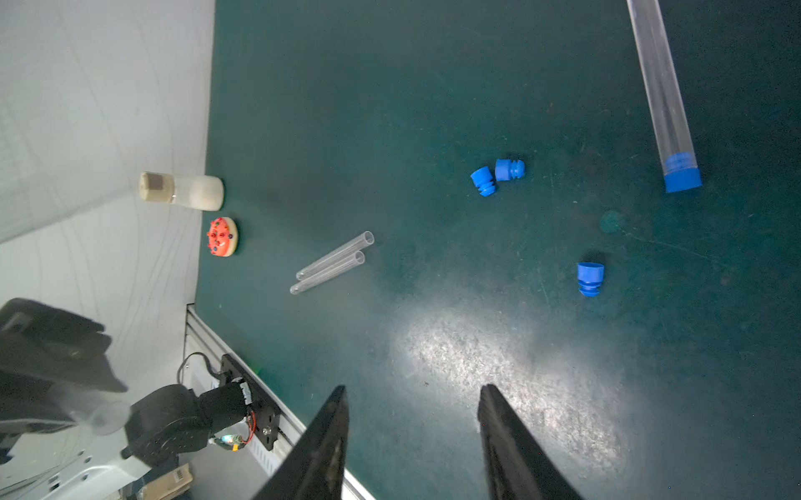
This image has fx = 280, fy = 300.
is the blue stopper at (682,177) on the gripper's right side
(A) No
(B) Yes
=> B
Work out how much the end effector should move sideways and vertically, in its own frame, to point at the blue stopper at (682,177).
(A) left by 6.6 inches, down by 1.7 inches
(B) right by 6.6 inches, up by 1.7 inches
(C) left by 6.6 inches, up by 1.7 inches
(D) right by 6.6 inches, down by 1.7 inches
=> B
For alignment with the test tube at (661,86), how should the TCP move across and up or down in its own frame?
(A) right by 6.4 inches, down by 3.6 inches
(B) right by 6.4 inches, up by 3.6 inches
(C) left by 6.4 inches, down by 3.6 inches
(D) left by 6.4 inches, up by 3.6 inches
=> B
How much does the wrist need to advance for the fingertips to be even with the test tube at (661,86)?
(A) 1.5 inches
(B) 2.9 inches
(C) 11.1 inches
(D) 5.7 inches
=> D
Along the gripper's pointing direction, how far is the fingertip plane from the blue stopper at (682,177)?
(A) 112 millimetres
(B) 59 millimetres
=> A
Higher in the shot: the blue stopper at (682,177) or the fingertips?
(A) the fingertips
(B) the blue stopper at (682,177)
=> B
